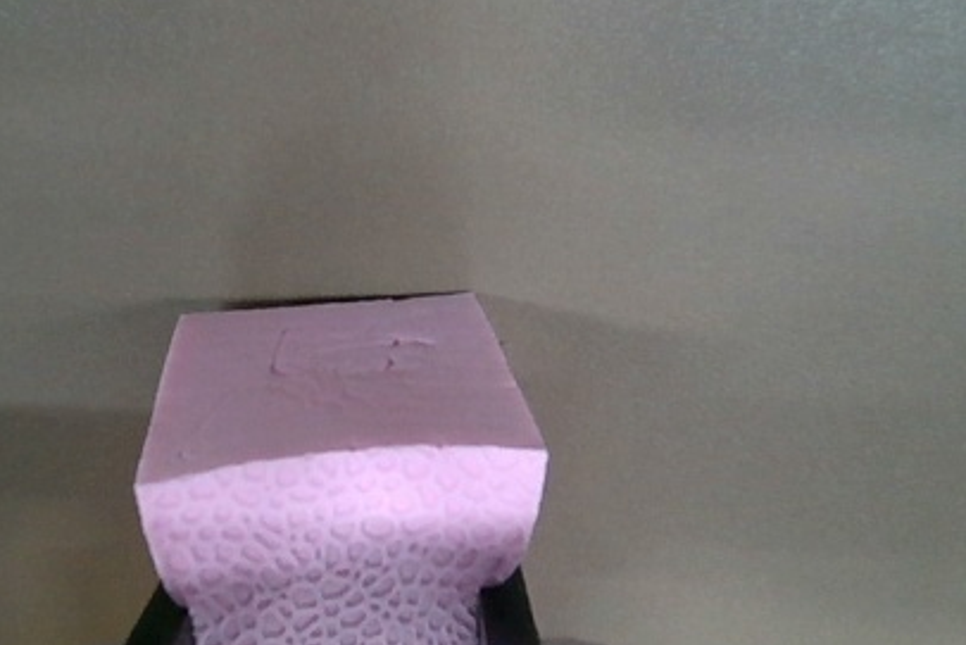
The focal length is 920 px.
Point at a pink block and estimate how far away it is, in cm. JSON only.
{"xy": [343, 462], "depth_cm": 13.0}
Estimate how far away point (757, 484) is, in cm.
20.2
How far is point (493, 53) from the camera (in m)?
0.176
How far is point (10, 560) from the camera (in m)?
0.220
